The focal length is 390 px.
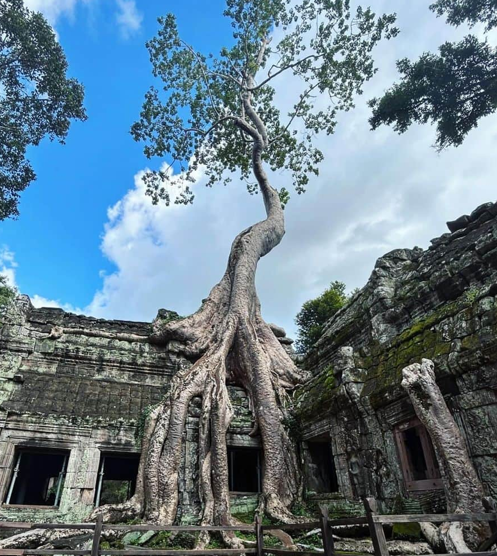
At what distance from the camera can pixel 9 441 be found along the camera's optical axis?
22.4 ft

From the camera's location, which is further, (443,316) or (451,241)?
(451,241)

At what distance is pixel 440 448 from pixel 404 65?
1041 cm

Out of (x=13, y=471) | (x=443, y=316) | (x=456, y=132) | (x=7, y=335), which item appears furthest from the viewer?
(x=456, y=132)

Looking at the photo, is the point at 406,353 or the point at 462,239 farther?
the point at 462,239

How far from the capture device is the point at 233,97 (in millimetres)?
16632

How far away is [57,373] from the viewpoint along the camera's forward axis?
865 centimetres

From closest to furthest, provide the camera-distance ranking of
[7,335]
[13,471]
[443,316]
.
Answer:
[443,316] → [13,471] → [7,335]

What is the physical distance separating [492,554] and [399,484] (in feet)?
7.12

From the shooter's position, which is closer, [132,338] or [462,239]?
[462,239]

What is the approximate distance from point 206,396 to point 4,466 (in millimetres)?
3725

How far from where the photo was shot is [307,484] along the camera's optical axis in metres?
7.33

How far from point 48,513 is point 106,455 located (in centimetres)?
130

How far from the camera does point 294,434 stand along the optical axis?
770 cm

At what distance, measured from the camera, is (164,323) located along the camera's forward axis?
32.5 feet

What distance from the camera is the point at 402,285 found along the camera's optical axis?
27.4 feet

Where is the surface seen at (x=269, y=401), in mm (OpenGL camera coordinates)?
(408, -2499, -7975)

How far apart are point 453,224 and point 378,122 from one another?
4.83 meters

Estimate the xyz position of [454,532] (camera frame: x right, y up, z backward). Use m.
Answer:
(1.86, -2.31, -3.71)

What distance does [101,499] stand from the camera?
2002cm

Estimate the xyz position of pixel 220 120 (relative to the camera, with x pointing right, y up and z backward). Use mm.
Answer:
(-1209, 6773, -16297)

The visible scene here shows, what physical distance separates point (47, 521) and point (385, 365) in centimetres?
604

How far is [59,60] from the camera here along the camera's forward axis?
1380 cm
